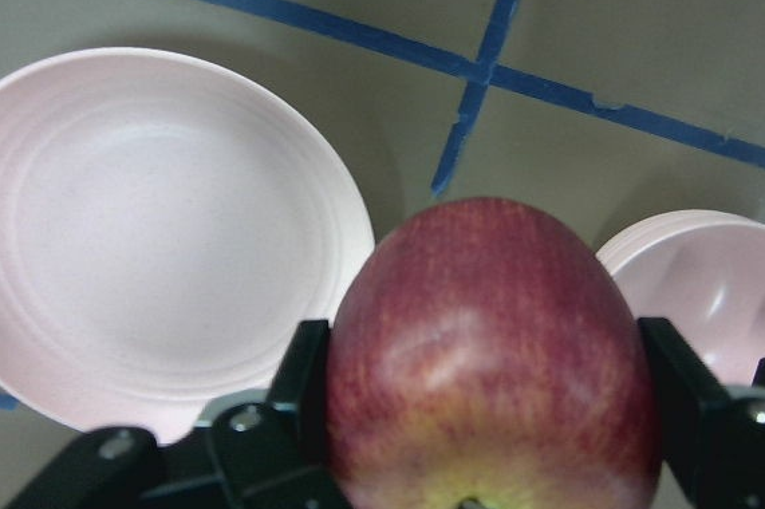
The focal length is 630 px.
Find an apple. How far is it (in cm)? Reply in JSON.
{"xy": [489, 385], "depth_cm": 11.0}
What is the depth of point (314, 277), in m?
0.31
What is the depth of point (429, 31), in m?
0.28
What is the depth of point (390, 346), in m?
0.12
